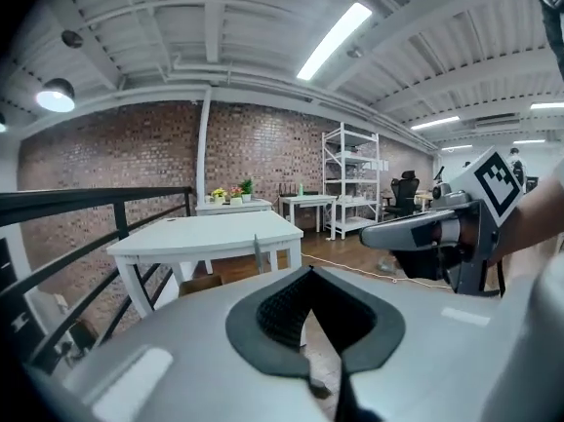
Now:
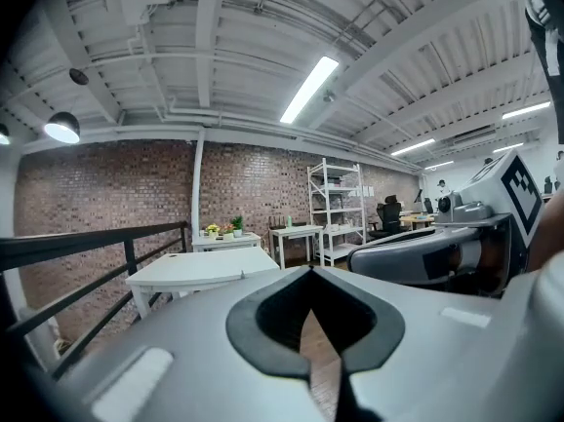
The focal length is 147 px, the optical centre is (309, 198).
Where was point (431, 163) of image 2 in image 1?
[449, 144]
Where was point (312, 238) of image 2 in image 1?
[323, 208]
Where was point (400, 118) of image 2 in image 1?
[425, 90]
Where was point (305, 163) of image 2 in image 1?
[320, 128]
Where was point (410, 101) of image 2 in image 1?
[438, 72]
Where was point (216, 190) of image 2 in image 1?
[223, 153]
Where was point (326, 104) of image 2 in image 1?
[349, 62]
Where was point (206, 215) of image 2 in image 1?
[212, 180]
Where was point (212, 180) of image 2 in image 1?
[219, 143]
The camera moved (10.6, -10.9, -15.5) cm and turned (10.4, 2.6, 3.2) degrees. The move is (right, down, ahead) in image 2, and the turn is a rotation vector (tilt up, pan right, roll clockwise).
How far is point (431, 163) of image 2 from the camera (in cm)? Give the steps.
Match in image 1: (449, 144)
Lens distortion: too large to triangulate
Estimated depth ≈ 485.2 cm
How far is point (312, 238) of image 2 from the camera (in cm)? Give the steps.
Match in image 1: (323, 208)
Lens distortion: small
Corrected for the turn = (323, 208) rotated by (-10.4, -2.6, -3.2) degrees = (318, 235)
Parallax in x = 318 - 312 = 6 px, too small to triangulate
Estimated depth ≈ 294.1 cm
